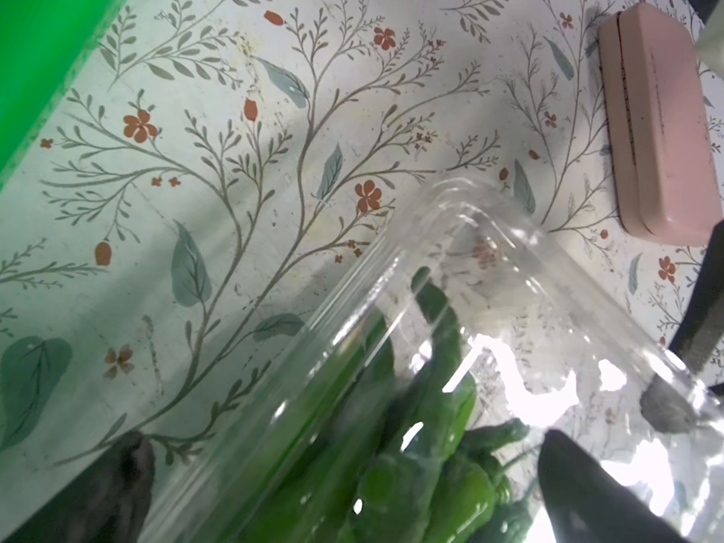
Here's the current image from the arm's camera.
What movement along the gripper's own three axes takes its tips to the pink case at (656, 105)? Right 21.1 cm, up 3.5 cm, forward 20.9 cm
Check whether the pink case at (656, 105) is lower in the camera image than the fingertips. No
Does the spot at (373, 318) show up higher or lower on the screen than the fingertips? Higher
